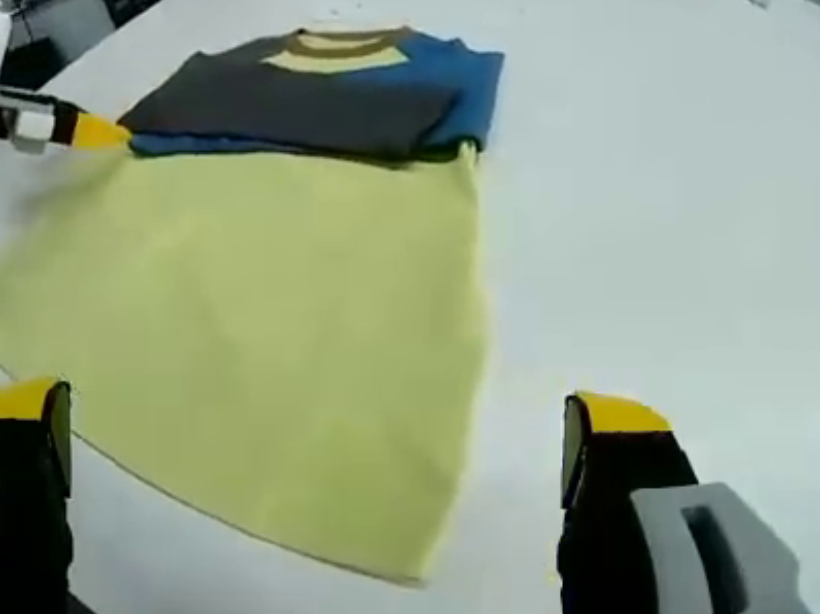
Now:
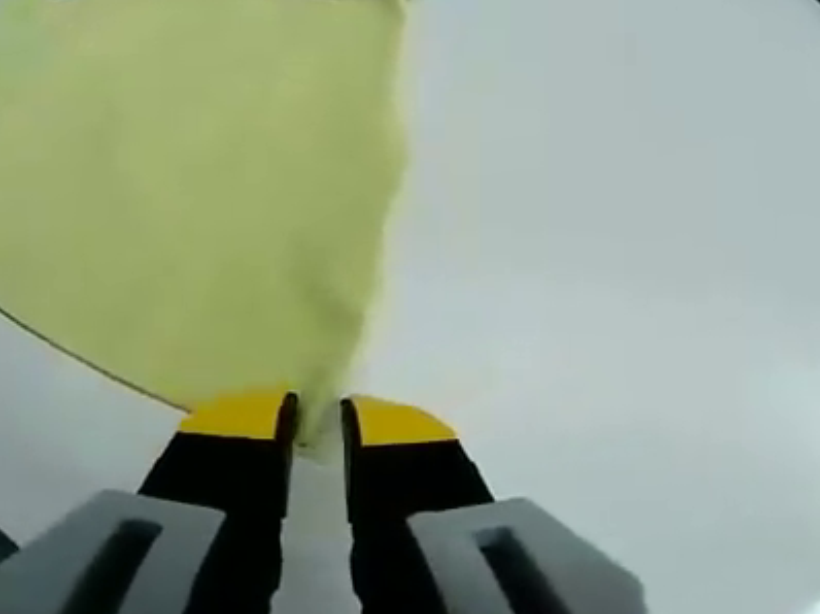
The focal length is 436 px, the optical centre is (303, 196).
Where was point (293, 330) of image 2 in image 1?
[395, 495]
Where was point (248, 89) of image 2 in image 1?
[342, 280]
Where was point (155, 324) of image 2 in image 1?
[280, 493]
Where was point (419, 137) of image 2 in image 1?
[494, 317]
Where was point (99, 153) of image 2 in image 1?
[213, 341]
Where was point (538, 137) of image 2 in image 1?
[596, 299]
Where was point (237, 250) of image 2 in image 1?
[347, 433]
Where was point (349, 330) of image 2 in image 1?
[439, 492]
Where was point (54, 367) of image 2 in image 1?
[190, 525]
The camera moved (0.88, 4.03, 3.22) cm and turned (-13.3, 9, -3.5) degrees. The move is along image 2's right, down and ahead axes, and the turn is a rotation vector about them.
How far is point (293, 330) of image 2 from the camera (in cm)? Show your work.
Match in image 1: (395, 495)
Lens distortion: too large to triangulate
Depth ≈ 13.2 cm
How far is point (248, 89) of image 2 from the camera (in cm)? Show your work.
Match in image 1: (342, 280)
Lens distortion: small
Corrected for the turn = (342, 280) rotated by (13.3, -9, 3.5) degrees = (271, 178)
Shift in y = 178 - 89 = 89 px
Pixels from centre = 178 - 196 = -18 px
Depth = (focal length · move down - pixels from centre · move ahead) / shift = (436 · 4.03 - (-18) · 3.22) / 89 = (1757.08 - (-57.96)) / 89 = 1815.04 / 89 = 20.4 cm
